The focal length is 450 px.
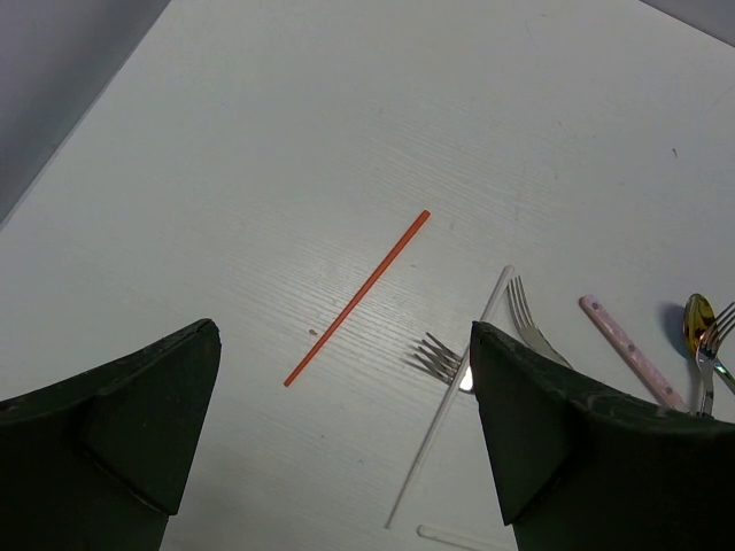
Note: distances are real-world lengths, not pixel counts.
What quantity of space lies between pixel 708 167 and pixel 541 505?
50.5 cm

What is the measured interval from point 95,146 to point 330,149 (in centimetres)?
19.4

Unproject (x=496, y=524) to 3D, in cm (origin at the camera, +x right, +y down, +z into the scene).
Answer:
(10.6, 18.7, 34.3)

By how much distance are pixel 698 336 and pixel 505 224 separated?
192mm

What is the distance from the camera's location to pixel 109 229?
0.354 m

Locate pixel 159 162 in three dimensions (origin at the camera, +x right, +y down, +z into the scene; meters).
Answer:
(-0.166, -0.098, 0.373)

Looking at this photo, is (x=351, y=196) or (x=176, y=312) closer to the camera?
(x=176, y=312)

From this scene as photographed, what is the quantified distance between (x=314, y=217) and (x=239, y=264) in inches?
2.87

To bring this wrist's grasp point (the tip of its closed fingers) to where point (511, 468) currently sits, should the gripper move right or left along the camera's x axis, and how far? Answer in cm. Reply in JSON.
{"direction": "right", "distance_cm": 4.2}

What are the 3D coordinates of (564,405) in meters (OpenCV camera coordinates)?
(0.037, 0.023, 0.080)

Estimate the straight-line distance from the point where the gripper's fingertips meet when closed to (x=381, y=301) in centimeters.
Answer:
22.3

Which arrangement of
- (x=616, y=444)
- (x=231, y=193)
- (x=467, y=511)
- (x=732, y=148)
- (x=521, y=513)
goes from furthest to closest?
(x=732, y=148), (x=231, y=193), (x=467, y=511), (x=521, y=513), (x=616, y=444)

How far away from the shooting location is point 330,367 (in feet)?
1.158

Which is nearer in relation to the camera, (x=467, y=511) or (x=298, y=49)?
(x=467, y=511)

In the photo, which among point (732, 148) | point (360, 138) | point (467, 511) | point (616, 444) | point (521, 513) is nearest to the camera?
point (616, 444)

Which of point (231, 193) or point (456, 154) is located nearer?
point (231, 193)

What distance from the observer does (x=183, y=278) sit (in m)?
0.353

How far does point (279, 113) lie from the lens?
39.9 cm

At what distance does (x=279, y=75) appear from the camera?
0.407 metres

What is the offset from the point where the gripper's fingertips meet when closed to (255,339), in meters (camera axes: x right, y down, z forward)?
(-0.075, 0.029, 0.201)

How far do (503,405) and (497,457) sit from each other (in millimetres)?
16

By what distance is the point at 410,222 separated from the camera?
0.391 meters

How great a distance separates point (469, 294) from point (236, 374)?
20.1 centimetres

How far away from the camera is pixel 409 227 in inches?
15.33

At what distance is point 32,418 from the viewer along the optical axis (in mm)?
67

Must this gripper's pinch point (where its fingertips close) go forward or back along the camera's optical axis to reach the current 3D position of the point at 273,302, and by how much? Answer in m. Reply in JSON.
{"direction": "forward", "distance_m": 0.209}

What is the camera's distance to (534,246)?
1.320 ft
